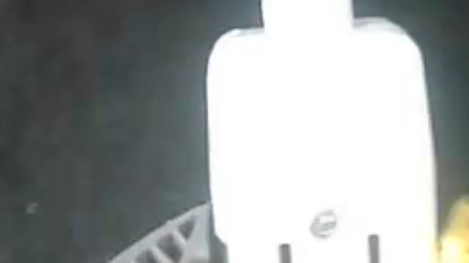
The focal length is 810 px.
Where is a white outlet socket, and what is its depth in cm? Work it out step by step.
Position in the image: (320, 183)
Edge pixels: (212, 51), (409, 36)
Apparent size = √((409 − 212)² + (51 − 36)²) = 198 px
Physical size ≈ 2.7 cm
Depth = focal length × physical size ÷ apparent size = 810 × 2.7 ÷ 198 = 11.0 cm
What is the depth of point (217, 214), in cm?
11.5
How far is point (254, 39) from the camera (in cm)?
10.9
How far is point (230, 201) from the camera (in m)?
0.113
